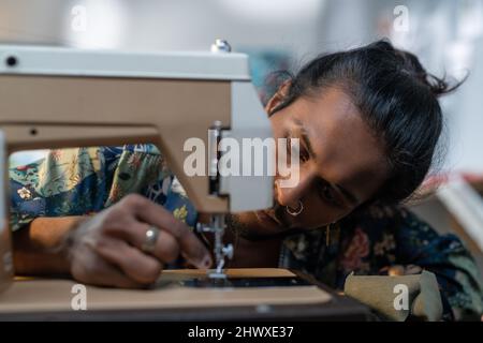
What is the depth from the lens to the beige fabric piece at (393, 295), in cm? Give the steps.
Opposite edges: (344, 292), (440, 292)
Physical span across the line of sight ≈ 14.4 cm
Span in pixels = 440 − 344 = 96 px
Focal length ≈ 640 px
Distance from the camera = focal length × physical span ÷ span in pixels = 640 × 14.4 ÷ 96 = 96.0 cm
